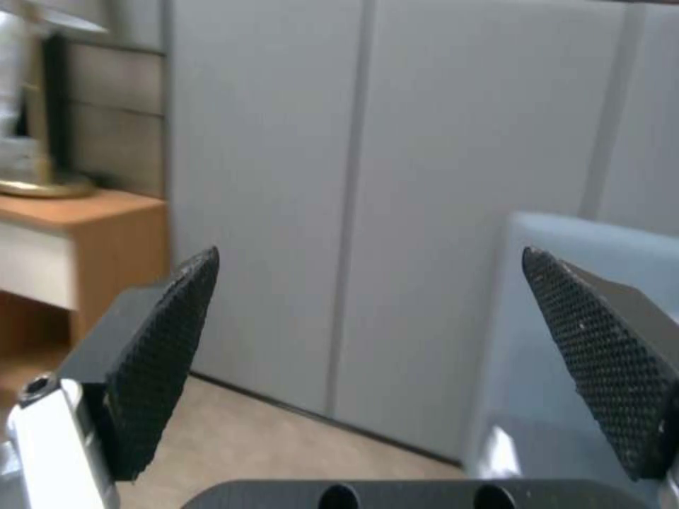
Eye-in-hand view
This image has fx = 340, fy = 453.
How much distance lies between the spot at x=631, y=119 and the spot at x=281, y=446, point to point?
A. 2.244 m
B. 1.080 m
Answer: B
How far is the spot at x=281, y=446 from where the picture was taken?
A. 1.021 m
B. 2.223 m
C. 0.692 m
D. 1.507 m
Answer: A
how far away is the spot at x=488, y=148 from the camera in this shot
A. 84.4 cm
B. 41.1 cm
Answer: A
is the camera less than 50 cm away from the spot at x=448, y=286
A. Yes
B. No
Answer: B
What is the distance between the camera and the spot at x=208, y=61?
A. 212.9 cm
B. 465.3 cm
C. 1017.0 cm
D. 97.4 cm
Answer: D
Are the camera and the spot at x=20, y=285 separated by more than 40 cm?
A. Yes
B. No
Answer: A
